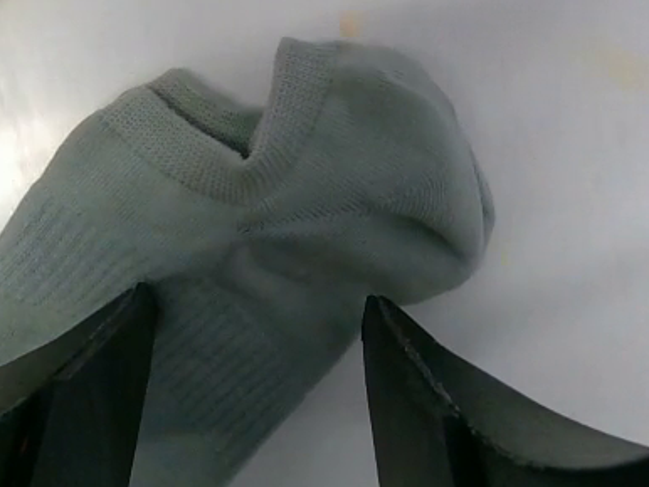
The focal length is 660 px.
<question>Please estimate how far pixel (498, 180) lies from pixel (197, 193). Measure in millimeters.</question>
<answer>75 millimetres</answer>
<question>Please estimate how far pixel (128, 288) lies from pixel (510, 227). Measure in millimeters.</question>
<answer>95 millimetres</answer>
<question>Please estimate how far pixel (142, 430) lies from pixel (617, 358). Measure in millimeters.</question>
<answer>125 millimetres</answer>
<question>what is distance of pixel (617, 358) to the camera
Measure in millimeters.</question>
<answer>181 millimetres</answer>
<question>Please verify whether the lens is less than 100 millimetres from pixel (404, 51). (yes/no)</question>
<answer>no</answer>
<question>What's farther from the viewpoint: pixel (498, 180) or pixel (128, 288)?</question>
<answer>pixel (498, 180)</answer>
